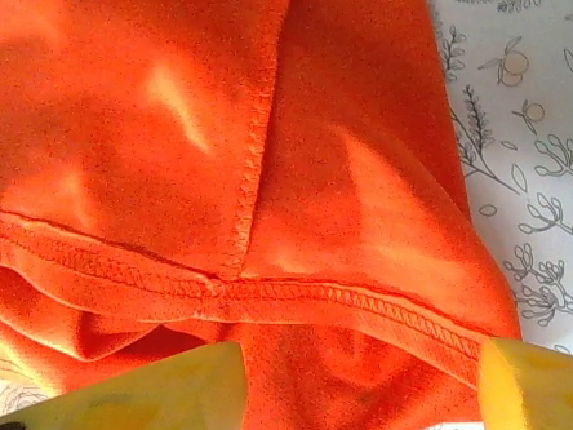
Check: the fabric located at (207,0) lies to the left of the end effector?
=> yes
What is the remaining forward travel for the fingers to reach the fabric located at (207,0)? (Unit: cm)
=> 11.9 centimetres.
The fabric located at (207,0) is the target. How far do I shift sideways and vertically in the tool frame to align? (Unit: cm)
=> 5.3 centimetres left; 5.2 centimetres up.
